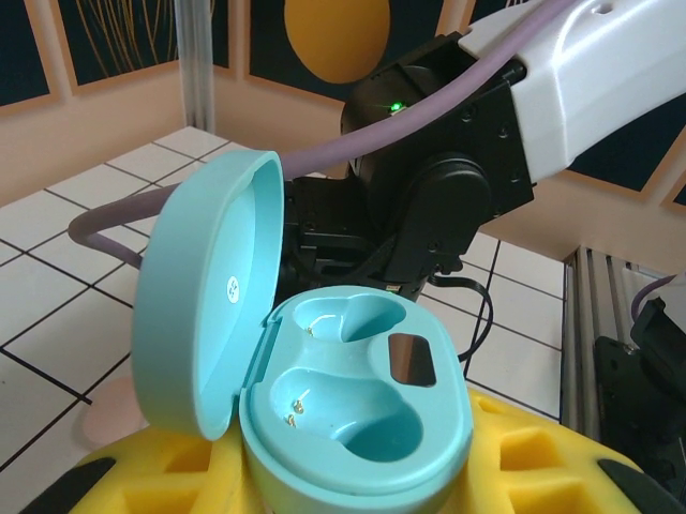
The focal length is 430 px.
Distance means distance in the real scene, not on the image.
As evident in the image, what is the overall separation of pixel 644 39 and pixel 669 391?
0.352 meters

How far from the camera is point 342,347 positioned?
0.275ft

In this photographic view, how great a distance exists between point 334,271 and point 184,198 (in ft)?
0.453

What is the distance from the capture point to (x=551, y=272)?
61.2cm

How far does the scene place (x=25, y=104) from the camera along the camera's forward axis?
1.752ft

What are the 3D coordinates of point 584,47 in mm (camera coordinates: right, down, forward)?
(86, -75, 148)

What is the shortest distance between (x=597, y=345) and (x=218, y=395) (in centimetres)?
54.5

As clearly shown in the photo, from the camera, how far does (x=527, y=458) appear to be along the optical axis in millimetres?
70

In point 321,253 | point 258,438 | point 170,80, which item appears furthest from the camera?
point 170,80

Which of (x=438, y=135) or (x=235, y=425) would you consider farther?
(x=438, y=135)

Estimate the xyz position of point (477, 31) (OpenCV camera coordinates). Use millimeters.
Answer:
(56, -94, 174)

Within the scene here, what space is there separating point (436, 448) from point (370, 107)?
15.1cm

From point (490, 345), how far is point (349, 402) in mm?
447

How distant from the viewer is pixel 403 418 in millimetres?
71

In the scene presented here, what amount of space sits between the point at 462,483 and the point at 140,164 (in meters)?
0.714

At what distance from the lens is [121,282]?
1.544ft

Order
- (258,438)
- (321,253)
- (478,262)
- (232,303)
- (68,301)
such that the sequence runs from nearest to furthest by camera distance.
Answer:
(258,438), (232,303), (321,253), (68,301), (478,262)

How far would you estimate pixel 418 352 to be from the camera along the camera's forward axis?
8.3cm

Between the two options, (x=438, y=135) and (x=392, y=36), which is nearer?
(x=438, y=135)

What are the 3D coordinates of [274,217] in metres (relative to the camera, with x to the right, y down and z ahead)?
(-0.016, -0.010, 0.104)

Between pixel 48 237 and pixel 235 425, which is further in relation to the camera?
pixel 48 237

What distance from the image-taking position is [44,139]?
1.880 feet

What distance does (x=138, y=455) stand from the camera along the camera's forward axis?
6.6 cm
